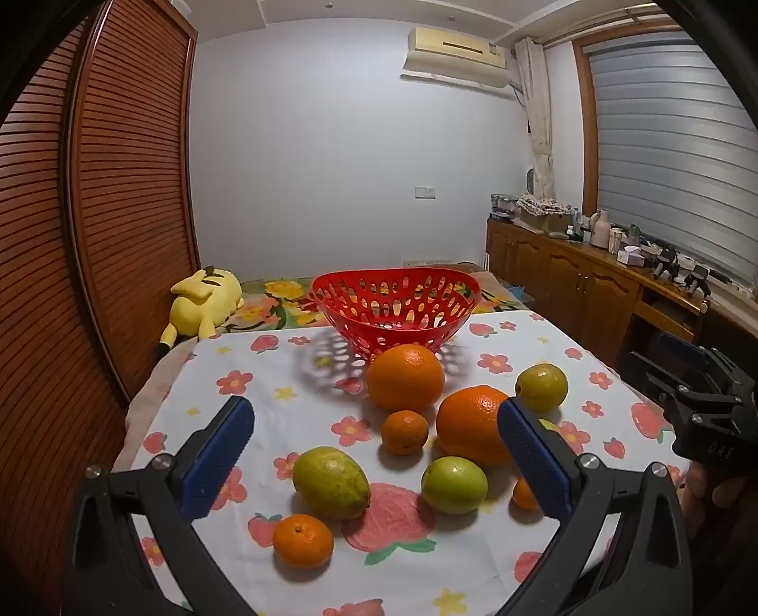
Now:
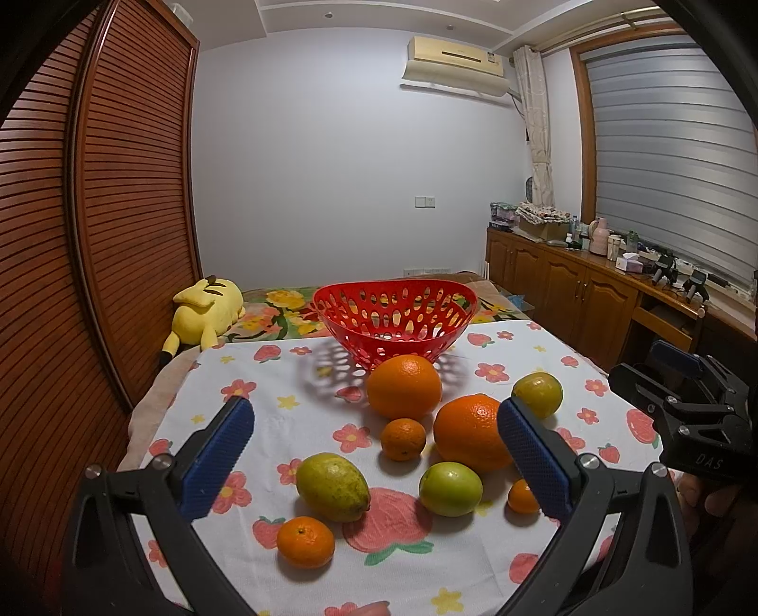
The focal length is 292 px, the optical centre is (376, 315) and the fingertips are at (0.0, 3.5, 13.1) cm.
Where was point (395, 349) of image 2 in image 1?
[396, 339]
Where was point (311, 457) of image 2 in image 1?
[309, 452]
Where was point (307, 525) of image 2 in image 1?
[304, 523]
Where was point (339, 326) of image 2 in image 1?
[339, 315]
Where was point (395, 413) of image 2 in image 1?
[396, 405]
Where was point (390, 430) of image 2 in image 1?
[391, 423]
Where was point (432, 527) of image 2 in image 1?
[434, 525]
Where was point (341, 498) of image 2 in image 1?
[340, 495]
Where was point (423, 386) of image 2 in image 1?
[425, 377]
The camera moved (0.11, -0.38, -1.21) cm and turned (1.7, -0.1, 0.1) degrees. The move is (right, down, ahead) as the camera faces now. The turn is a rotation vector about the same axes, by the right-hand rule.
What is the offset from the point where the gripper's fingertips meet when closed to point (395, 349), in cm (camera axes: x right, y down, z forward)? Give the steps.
Match in image 1: (396, 339)
Lens distortion: small
With the camera's turn undone = (396, 339) rotated by (-1.7, 0.1, -0.1) degrees = (397, 348)
Disparity in x = 397 - 395 = 2 px, too small to triangulate
Depth ≈ 34.2 cm
Right of the camera = (x - centre x) * depth / focal length = (395 - 376) * 34.2 / 292 = 2.2 cm
Down from the camera = (y - centre y) * depth / focal length = (349 - 315) * 34.2 / 292 = 4.0 cm
From the fingertips = (right, down, depth) - fingertips = (2.2, 4.0, 34.2) - (0.0, 3.5, 13.1) = (2.2, 0.5, 21.1) cm
If I closed now, would that point be between the fingertips? no
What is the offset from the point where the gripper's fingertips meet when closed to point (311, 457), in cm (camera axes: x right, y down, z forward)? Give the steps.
Match in image 1: (309, 452)
Lens distortion: too large to triangulate
Depth ≈ 21.9 cm
Right of the camera ≈ -5.4 cm
Down from the camera ≈ 11.9 cm
From the fingertips = (right, down, depth) - fingertips = (-5.4, 11.9, 21.9) - (0.0, 3.5, 13.1) = (-5.4, 8.4, 8.8) cm
If I closed now, would that point be between the fingertips? no
